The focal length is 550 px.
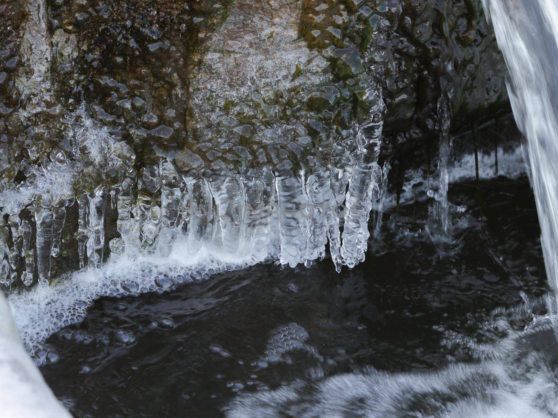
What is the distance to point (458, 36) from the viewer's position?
278cm

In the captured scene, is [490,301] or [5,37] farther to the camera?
[490,301]

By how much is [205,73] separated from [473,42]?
4.47ft

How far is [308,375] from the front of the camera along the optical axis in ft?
8.16

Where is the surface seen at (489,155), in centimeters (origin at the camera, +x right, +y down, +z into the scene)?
(142, -36, 375)

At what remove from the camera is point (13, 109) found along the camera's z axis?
2473 mm

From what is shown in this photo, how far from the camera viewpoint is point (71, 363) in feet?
8.13

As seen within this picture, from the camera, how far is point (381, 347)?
2635mm

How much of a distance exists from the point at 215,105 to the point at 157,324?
1107mm

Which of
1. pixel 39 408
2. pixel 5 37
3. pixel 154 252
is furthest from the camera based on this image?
pixel 154 252

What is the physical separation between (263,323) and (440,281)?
1.01m

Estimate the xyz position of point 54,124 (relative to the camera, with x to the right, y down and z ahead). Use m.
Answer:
(-1.03, -0.39, 2.52)

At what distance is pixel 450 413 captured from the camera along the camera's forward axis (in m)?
2.36

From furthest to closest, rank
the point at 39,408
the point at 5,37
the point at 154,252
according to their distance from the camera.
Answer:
1. the point at 154,252
2. the point at 5,37
3. the point at 39,408

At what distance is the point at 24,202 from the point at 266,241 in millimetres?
1199

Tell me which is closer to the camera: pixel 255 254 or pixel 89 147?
pixel 89 147

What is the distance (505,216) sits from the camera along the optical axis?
11.3ft

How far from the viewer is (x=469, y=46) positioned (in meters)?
2.81

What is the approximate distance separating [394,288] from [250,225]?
0.85 metres

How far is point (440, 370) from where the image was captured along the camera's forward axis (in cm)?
253

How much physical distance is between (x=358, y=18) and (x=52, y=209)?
1.69 meters

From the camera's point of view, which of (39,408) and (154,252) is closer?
(39,408)

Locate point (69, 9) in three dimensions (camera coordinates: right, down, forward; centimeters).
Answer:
(-94, -89, 245)
